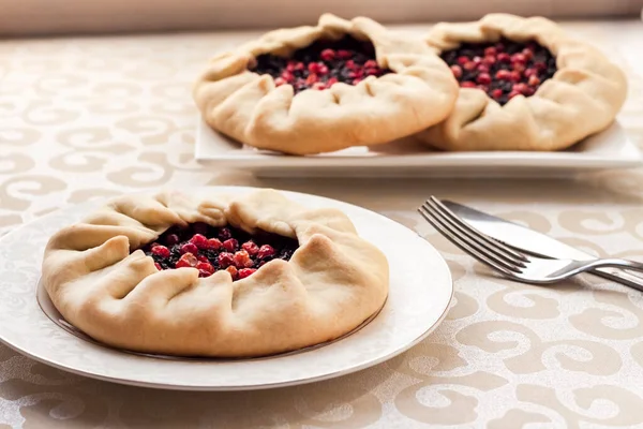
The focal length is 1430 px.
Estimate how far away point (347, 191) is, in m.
0.784
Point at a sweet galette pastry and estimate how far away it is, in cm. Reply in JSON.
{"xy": [215, 274], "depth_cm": 59.8}
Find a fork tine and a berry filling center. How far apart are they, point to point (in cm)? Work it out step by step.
Fork tine: pixel (465, 245), depth ~ 69.6 cm
Berry filling center: pixel (218, 250), depth ~ 63.7 cm
Difference in the image plane ~ 11.7 cm
Depth difference = 69.6 - 63.7 = 5.9 cm
Total distance = sqrt(difference in the image plane**2 + depth difference**2) = sqrt(11.7**2 + 5.9**2) = 13.1 cm
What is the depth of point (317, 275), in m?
0.616
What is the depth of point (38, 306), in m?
0.608
